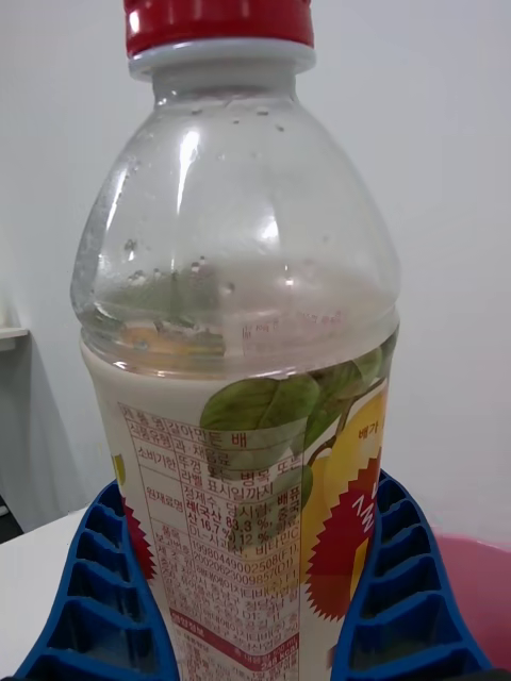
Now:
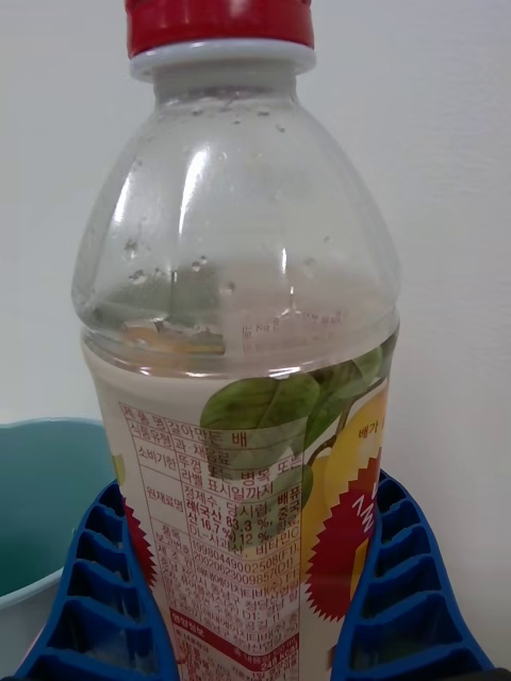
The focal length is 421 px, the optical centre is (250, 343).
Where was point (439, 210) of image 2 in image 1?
out of view
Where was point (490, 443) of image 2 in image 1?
out of view
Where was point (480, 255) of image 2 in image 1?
out of view
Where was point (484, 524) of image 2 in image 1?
out of view
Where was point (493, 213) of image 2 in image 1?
out of view
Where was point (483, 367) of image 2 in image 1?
out of view
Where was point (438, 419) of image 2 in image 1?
out of view
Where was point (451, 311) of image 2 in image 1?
out of view
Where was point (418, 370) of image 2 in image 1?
out of view
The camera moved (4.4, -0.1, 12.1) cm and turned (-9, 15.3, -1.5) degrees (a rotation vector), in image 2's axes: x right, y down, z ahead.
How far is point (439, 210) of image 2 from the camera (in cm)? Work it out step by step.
In image 1: out of view, so can't triangulate
Depth by eye ≈ 22.4 cm
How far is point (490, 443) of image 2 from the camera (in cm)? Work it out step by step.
In image 1: out of view, so can't triangulate
Depth by eye ≈ 24.9 cm
